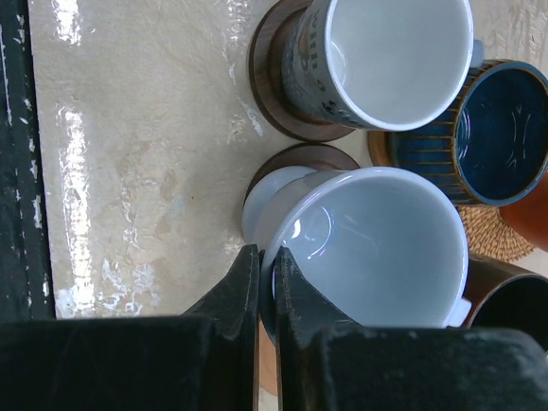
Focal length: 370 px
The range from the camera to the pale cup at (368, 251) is 18.5 centimetres.
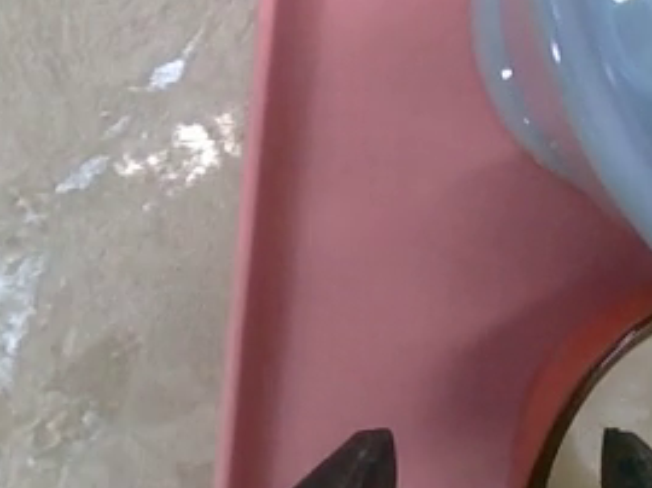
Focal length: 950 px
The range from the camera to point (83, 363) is 17.4 centimetres.
